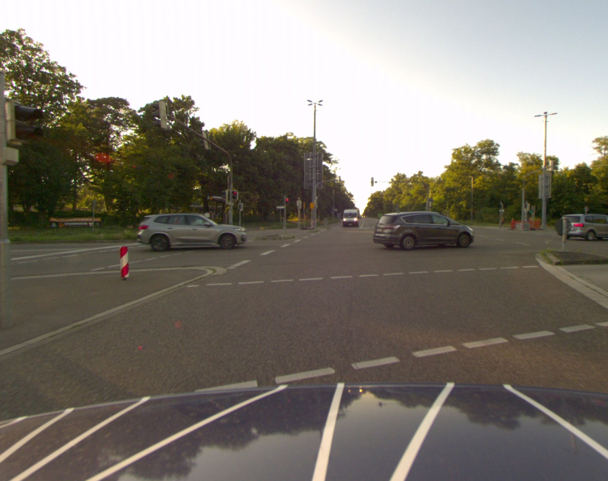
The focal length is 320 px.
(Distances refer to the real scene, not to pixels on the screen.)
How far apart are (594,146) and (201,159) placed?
83.1m

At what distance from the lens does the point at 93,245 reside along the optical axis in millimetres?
18443

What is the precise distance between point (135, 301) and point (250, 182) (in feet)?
135

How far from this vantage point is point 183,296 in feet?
23.9

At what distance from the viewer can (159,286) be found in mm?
8395

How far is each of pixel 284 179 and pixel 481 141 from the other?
4929cm

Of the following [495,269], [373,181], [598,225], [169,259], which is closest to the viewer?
[495,269]

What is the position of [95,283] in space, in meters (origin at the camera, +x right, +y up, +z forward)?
(-5.22, -1.05, 9.02)

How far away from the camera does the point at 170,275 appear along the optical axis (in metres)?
9.88

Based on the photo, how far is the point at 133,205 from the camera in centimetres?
3411

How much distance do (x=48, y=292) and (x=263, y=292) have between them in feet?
15.9

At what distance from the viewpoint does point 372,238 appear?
12.8 metres

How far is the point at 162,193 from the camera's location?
120 ft

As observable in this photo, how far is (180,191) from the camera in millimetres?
40402

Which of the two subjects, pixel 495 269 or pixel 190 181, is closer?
pixel 495 269

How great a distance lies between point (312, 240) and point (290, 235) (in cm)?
549

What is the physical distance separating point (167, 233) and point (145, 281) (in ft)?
18.5

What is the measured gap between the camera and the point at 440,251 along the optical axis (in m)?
13.4

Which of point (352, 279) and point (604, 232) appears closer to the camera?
point (352, 279)

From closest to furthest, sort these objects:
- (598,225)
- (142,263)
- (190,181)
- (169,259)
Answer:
(142,263)
(169,259)
(598,225)
(190,181)

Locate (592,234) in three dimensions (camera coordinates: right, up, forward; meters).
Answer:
(18.07, 0.34, 18.35)

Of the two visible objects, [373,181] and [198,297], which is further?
[373,181]

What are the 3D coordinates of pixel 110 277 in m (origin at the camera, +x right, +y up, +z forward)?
(-5.22, -0.99, 9.68)
